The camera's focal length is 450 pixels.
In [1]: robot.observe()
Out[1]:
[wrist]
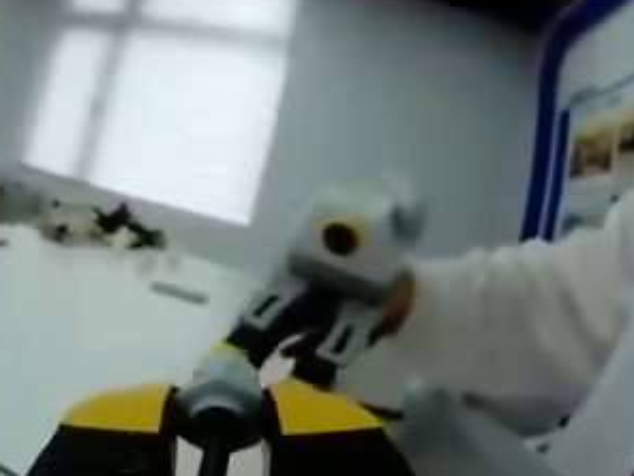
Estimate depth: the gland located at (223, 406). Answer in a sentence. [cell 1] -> The z-distance from the camera to the gland located at (223, 406) is 0.11m.
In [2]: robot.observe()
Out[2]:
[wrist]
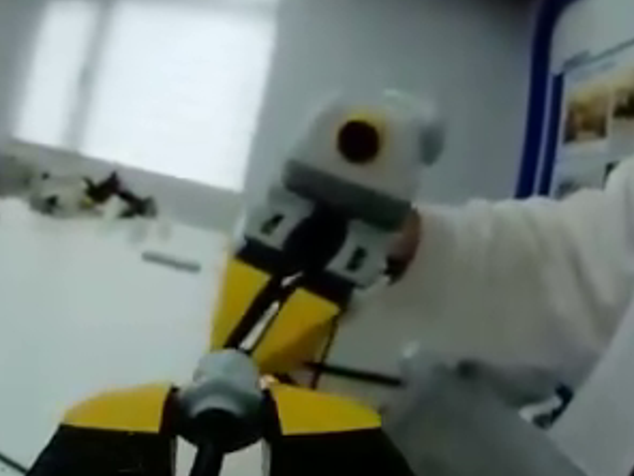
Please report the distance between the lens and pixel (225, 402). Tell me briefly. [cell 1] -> Pixel (225, 402) is at a depth of 0.11m.
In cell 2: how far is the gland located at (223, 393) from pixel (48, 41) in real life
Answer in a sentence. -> The straight-line distance between pixel (48, 41) and the gland located at (223, 393) is 3.01m.
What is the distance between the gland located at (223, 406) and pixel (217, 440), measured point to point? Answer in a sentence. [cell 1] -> In the real scene, the gland located at (223, 406) and pixel (217, 440) are separated by 0.01m, point to point.
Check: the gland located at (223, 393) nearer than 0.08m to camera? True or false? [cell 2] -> false
